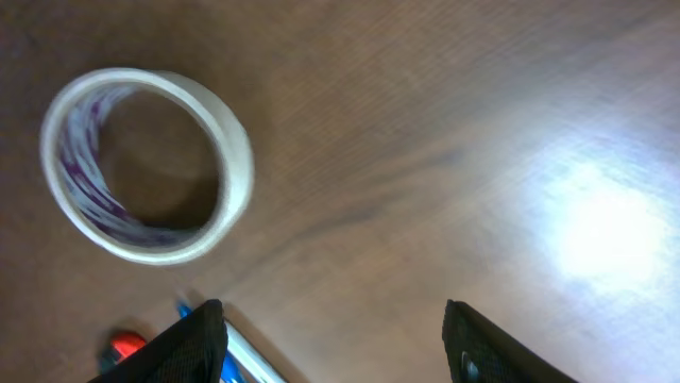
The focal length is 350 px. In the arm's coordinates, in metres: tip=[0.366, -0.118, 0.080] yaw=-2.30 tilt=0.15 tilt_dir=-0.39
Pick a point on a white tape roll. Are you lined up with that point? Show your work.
White tape roll: at (142, 244)
Spot straight below the gripper: (346, 208)
Gap right in the picture ≈ -0.103 m
Gap up in the picture ≈ -0.015 m
Picture right, in the arm's axes = (cos(yaw), sin(yaw)) = (cos(-2.30), sin(-2.30)) = (-0.666, -0.746)
Picture up, in the arm's axes = (-sin(yaw), cos(yaw)) = (0.746, -0.666)
Move = gap right × picture right + gap up × picture up = -0.103 × (-0.666, -0.746) + (-0.015) × (0.746, -0.666) = (0.057, 0.087) m
New position = tip + move = (0.366, -0.118) + (0.057, 0.087) = (0.423, -0.031) m
Length of the move = √(0.057² + 0.087²) = 0.104 m
Lined up (within 0.02 m)? 0.104 ≥ 0.02, so no
